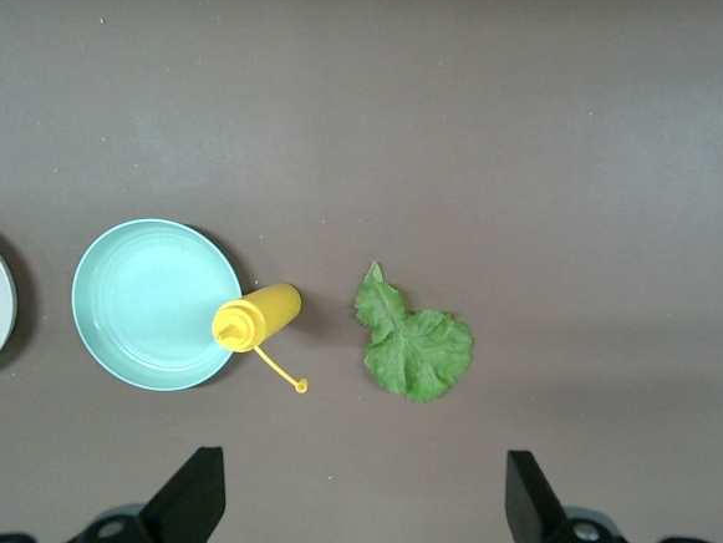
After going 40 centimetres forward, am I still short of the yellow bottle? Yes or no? no
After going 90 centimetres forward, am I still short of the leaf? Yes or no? no
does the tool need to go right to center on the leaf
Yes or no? yes
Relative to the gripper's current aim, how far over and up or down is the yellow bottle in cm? I'd say 12.0 centimetres to the left and 0.1 centimetres up.
